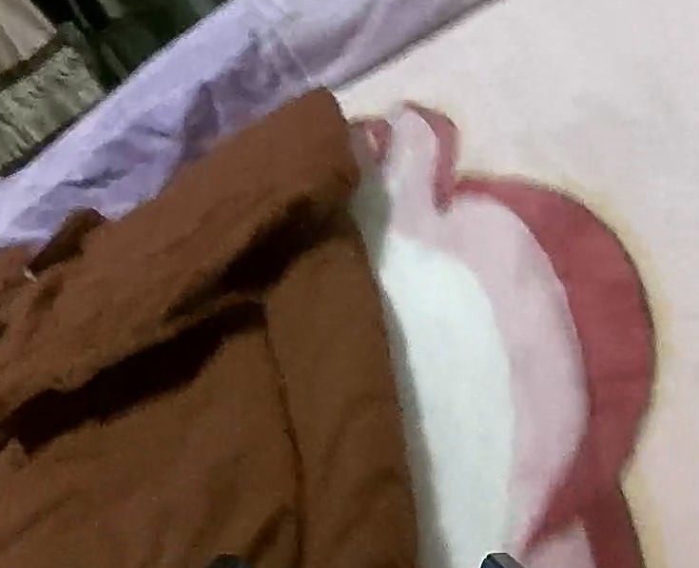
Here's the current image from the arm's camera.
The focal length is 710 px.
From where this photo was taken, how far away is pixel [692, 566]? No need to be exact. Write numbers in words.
thirteen centimetres
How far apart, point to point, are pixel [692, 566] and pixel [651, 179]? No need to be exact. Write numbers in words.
sixteen centimetres
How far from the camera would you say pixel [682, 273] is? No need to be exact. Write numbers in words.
twenty-one centimetres
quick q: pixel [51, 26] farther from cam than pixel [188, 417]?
yes
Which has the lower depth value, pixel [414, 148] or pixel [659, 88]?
pixel [659, 88]
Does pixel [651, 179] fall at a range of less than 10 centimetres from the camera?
no
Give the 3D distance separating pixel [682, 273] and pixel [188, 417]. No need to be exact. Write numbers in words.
nineteen centimetres
